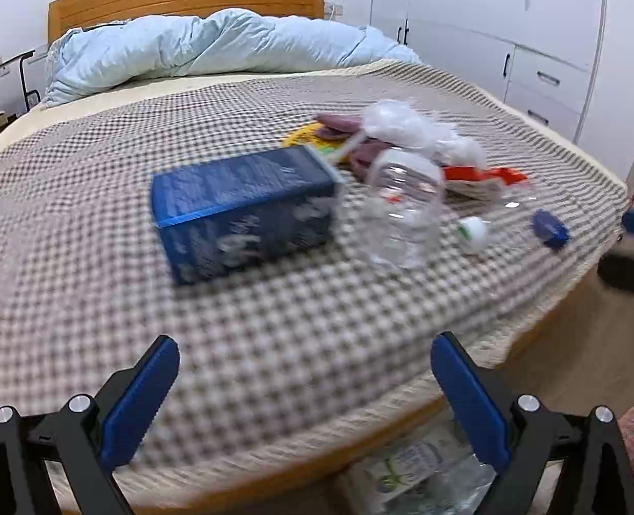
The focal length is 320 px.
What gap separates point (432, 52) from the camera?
153.2cm

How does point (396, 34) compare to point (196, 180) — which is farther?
point (396, 34)

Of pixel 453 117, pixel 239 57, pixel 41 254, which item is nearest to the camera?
pixel 41 254

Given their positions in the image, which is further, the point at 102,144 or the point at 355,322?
the point at 102,144

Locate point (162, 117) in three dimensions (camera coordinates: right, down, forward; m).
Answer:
(-0.309, -0.281, 0.533)

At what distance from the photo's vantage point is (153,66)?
2.793ft

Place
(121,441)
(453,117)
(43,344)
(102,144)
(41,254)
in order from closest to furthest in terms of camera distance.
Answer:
(121,441)
(43,344)
(41,254)
(102,144)
(453,117)

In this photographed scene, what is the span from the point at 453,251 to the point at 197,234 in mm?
211

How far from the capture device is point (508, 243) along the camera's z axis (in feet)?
0.910

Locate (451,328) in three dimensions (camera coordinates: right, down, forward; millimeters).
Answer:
(101, 54, 217)

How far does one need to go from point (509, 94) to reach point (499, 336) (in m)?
1.529

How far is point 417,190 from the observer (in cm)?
21.9

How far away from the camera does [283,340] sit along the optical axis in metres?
0.190

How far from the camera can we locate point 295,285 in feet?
0.725

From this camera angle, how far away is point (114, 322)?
0.183 meters

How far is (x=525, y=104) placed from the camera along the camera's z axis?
3.743 feet

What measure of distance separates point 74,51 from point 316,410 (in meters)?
1.444

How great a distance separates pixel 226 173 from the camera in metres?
0.209

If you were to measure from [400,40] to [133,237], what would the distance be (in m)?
2.211

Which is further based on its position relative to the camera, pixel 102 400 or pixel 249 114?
pixel 249 114

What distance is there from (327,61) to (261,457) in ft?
3.443

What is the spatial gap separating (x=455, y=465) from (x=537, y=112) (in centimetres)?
147.1

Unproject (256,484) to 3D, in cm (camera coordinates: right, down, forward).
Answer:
(-4.0, 15.9, 17.6)
